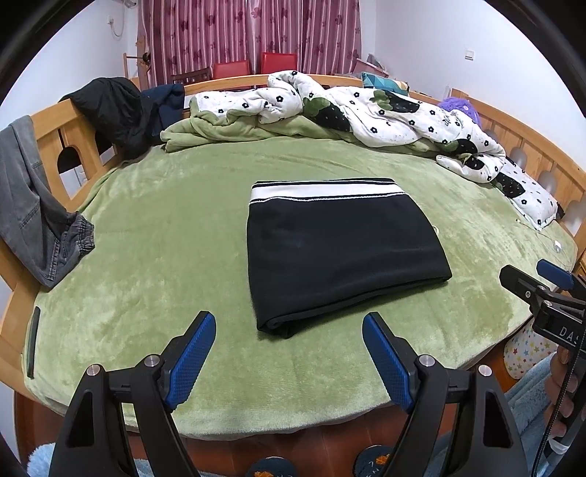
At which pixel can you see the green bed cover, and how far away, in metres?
[164,228], 0.414 metres

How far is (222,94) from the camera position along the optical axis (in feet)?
2.725

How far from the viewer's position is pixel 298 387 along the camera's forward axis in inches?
8.76

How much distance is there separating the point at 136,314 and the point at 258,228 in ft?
0.788

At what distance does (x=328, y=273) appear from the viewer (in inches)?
11.45

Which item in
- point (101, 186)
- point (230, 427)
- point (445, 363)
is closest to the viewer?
point (230, 427)

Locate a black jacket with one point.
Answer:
(113, 106)

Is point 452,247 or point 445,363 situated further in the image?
point 452,247

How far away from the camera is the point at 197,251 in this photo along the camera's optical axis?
36.8cm

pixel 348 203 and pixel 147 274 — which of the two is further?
pixel 348 203

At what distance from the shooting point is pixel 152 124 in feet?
2.455

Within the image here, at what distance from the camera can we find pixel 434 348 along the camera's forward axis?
247 mm

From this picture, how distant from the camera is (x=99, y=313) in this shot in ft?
0.865

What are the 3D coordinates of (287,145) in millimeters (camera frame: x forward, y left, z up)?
(723, 6, 385)

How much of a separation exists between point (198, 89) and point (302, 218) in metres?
0.980

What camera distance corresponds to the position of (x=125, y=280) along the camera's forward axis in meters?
0.318

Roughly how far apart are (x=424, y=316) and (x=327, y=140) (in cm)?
72.5

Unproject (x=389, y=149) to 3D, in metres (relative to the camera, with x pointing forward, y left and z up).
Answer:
(0.746, -0.387, 0.413)

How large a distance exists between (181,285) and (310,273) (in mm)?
194

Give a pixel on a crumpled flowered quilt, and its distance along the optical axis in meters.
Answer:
(366, 109), 0.724 meters
